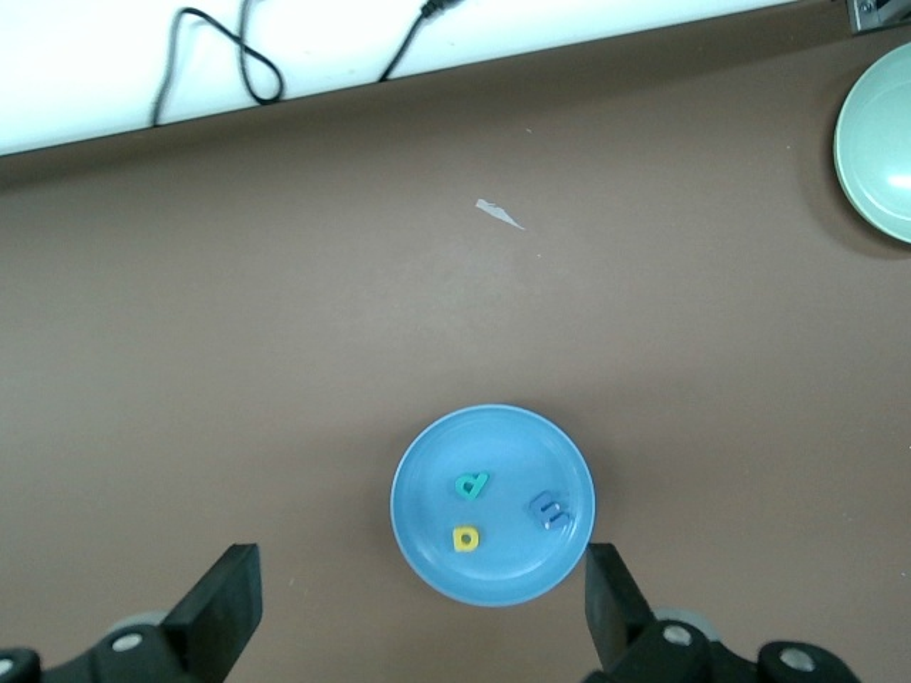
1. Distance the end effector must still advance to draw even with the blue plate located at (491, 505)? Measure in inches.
14.8in from the fingertips.
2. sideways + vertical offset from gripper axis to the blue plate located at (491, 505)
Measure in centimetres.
It's 4.1cm right and 12.9cm down.
